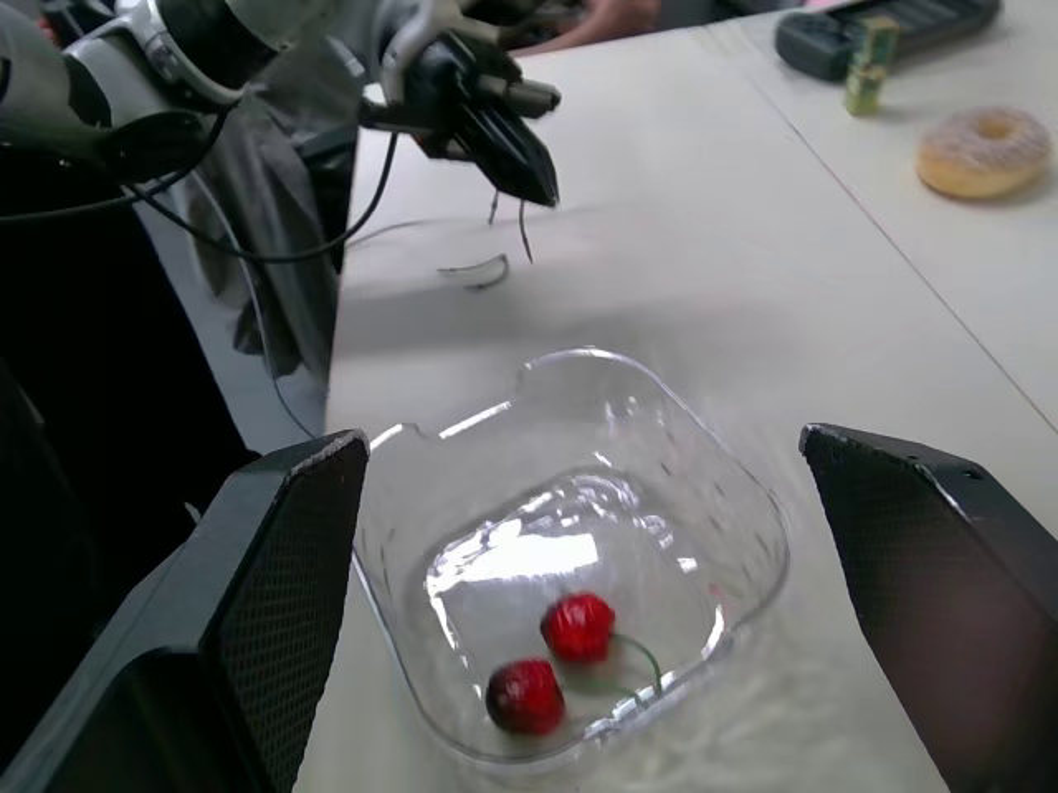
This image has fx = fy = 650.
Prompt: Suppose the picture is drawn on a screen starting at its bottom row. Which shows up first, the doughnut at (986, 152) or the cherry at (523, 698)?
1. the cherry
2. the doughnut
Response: 1

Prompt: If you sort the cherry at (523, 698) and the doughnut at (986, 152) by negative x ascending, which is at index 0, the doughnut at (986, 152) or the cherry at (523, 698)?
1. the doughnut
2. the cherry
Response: 1

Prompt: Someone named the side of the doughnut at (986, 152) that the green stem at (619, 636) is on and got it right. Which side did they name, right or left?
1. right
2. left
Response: 2

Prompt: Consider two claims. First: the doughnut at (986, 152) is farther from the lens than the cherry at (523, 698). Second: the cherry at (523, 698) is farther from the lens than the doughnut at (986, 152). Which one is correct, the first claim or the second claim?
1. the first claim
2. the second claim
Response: 1

